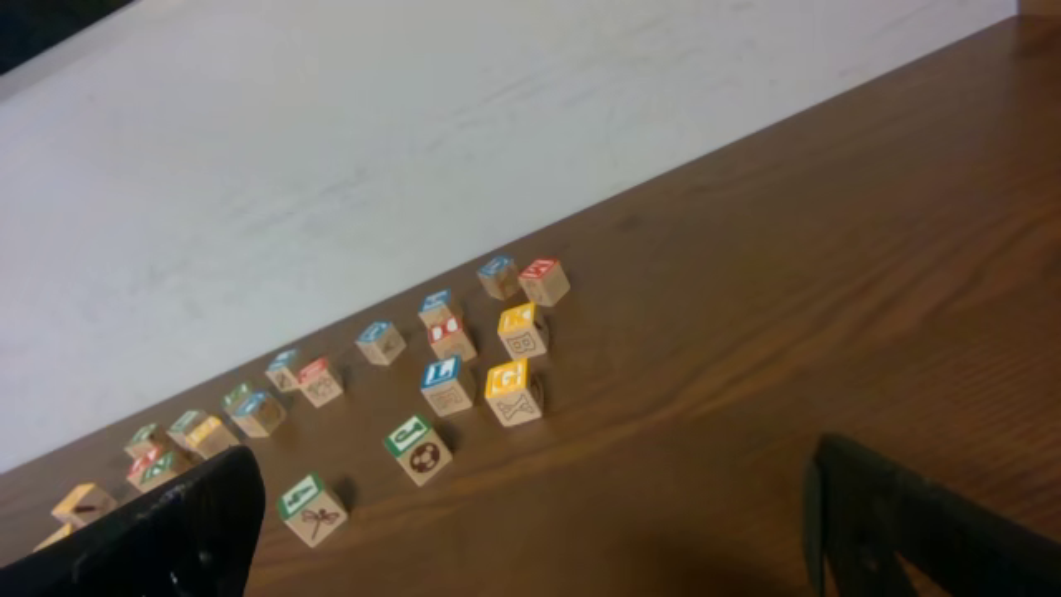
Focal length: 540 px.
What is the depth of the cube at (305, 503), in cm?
36.3
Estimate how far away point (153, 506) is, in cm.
7.0
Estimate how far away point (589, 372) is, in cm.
38.2
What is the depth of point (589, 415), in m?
0.35
